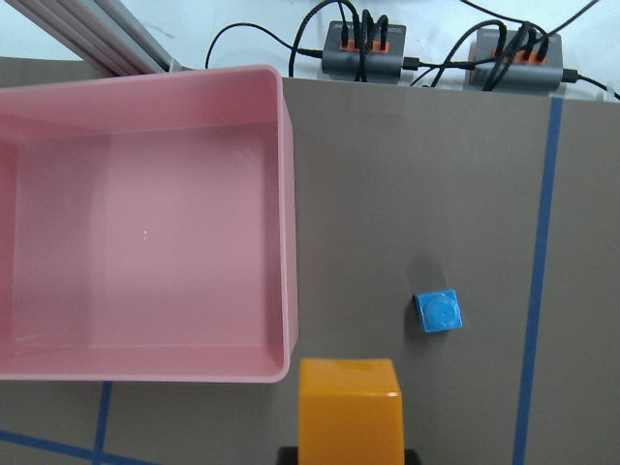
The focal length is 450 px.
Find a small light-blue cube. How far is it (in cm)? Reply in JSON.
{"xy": [438, 307], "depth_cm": 36.2}
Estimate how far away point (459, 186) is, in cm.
42.4
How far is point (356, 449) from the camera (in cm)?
13.9
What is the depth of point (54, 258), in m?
0.468
